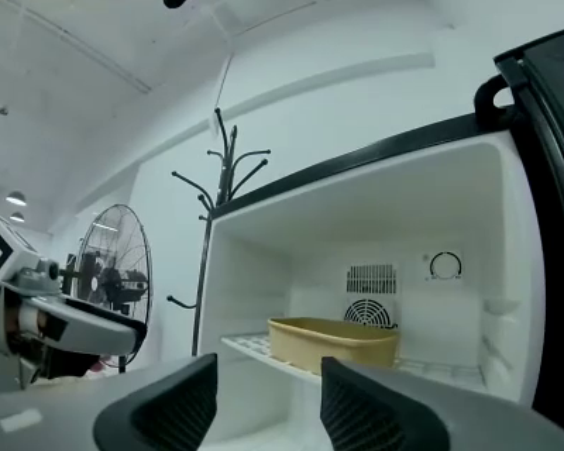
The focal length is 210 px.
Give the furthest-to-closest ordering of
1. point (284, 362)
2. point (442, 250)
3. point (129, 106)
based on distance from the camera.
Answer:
point (129, 106) > point (442, 250) > point (284, 362)

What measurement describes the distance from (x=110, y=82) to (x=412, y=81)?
3030mm

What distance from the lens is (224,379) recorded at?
29.9cm

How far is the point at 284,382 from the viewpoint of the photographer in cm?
38.1

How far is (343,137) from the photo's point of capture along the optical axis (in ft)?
2.767

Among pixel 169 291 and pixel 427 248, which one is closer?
pixel 427 248

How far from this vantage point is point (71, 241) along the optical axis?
2630mm

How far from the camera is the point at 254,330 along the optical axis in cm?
36.4

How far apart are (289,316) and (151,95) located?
114.92 inches

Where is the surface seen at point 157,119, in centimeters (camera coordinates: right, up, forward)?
(-113.9, 103.1, 174.3)

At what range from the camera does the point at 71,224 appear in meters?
2.777

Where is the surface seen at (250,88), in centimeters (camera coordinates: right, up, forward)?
(-17.4, 81.3, 116.1)

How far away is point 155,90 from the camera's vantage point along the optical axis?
2.119 metres

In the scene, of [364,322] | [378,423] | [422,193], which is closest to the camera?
[378,423]

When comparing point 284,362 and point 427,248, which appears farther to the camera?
point 427,248

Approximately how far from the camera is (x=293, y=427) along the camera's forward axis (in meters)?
0.328

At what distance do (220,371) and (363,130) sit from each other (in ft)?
2.997

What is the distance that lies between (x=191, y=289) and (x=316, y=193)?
97.9 cm

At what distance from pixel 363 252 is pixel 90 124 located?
4.080 meters

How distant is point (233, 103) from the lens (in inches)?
46.77

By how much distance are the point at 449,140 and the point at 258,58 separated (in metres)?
1.552

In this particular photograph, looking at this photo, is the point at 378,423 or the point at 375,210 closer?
the point at 378,423

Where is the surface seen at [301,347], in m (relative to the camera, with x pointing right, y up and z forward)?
(0.024, -0.139, 0.219)
